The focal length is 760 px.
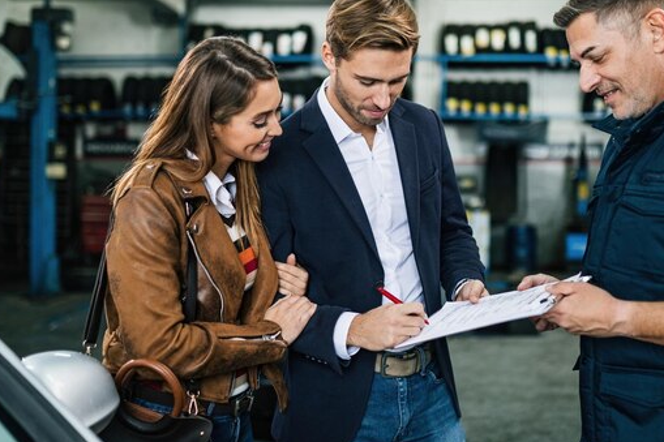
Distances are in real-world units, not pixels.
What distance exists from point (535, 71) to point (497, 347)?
592 centimetres

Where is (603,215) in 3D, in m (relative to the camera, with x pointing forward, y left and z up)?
(1.46, -0.53, 0.01)

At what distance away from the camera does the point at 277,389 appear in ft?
5.67

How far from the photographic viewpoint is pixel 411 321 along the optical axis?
1.55m

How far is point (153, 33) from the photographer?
11839 mm

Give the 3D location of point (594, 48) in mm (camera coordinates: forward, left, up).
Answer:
(1423, -500, 328)

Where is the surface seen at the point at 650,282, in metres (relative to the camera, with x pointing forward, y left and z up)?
(1.34, -0.57, -0.11)

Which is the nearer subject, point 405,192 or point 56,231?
point 405,192

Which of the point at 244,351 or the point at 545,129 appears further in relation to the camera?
the point at 545,129

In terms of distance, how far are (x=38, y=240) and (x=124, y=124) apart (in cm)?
353

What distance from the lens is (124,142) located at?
11.7 meters

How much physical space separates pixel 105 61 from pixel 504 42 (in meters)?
5.89

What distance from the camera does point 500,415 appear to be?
4.68m

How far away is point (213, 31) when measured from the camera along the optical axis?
10893 millimetres

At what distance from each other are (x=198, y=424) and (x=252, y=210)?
47 centimetres

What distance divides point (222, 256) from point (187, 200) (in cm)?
14

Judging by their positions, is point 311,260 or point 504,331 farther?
point 504,331

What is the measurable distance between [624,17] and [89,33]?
38.3 feet

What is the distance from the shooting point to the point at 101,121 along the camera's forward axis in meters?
11.9

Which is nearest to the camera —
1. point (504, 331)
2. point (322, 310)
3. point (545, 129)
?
point (322, 310)

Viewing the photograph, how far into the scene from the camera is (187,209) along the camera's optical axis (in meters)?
1.56

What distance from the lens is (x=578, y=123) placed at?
37.2 feet

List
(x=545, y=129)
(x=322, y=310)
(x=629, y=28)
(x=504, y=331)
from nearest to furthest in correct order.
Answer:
1. (x=629, y=28)
2. (x=322, y=310)
3. (x=504, y=331)
4. (x=545, y=129)
